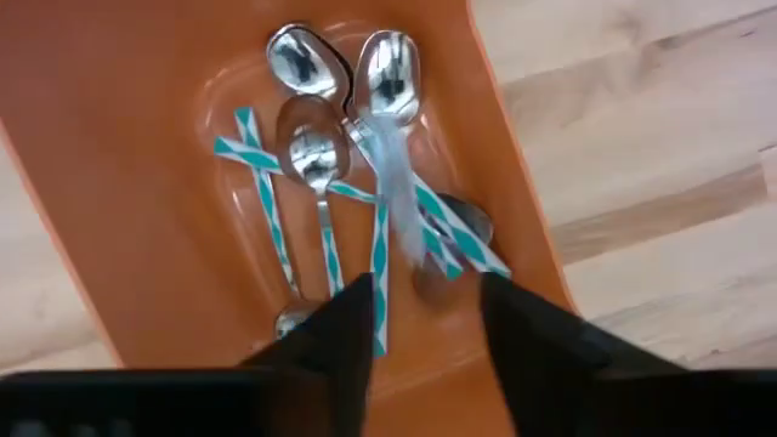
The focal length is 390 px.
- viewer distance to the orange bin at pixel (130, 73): 192 mm
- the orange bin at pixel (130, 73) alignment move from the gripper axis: 140 mm to the left, 59 mm up
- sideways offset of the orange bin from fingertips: 140 mm to the left
